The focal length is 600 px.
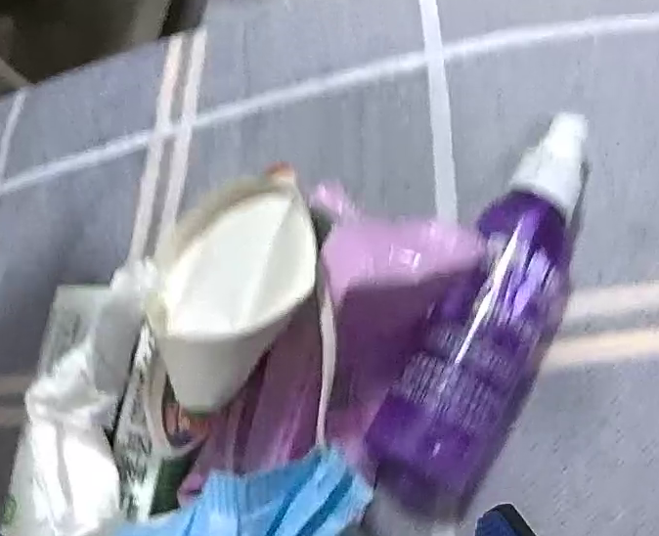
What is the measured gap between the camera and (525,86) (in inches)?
8.62

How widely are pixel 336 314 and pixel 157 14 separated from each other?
523 mm

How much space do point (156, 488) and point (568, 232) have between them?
0.161 m

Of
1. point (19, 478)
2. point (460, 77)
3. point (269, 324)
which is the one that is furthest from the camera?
point (460, 77)

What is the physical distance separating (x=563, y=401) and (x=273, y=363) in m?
0.091

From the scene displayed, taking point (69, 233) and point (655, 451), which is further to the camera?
point (69, 233)

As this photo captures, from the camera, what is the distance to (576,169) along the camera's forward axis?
0.592ft

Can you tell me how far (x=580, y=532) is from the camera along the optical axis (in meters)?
0.152

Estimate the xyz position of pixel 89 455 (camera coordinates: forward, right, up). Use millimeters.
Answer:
(181, -79, -61)

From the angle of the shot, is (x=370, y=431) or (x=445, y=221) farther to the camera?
(x=445, y=221)

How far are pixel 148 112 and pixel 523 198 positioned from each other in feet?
0.621

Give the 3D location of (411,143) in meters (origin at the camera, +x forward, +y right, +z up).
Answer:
(0.225, 0.032, 0.048)

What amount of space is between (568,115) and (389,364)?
12.0 centimetres

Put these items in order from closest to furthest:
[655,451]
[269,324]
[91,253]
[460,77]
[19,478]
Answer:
[269,324], [655,451], [19,478], [460,77], [91,253]

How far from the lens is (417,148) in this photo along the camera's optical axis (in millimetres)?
224

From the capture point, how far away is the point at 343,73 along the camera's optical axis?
0.822 feet

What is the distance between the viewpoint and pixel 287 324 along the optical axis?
0.139m

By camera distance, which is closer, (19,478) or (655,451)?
(655,451)

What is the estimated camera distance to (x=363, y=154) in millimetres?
230

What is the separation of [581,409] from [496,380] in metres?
0.034

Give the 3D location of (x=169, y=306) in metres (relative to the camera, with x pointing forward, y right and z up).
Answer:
(0.144, -0.039, -0.009)

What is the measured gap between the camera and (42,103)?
320 mm

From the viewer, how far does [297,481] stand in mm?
135
